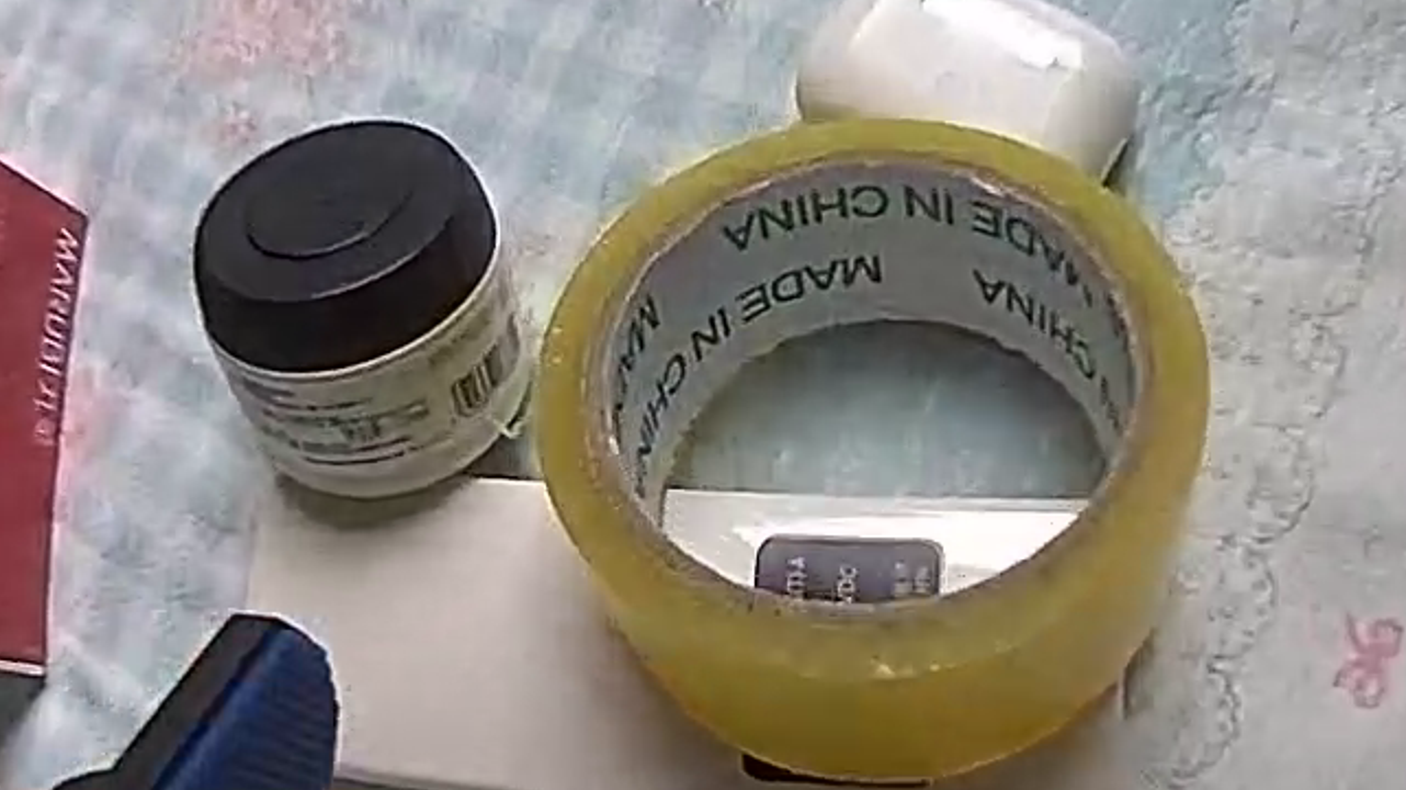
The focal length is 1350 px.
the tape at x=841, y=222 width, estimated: 9.1 cm
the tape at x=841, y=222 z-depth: 22.0 cm
